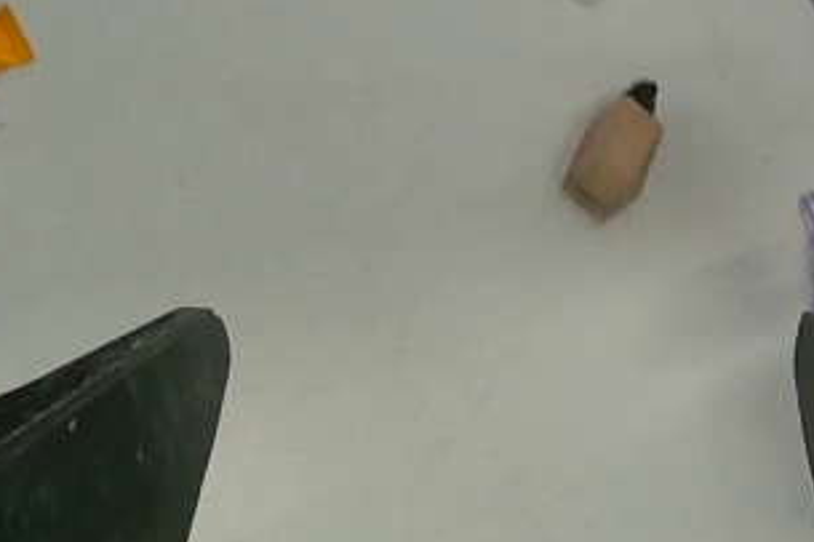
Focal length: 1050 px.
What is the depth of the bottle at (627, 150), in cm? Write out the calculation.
Physical size ≈ 3.8 cm
Edge pixels: (589, 131), (651, 162)
Size in the image = √((651 − 589)² + (162 − 131)²) = 69 px
Depth = focal length × physical size ÷ size in the image = 1050 × 3.8 ÷ 69 = 57.8 cm
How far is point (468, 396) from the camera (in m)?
0.466
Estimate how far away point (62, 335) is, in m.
0.368
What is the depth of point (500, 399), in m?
0.476
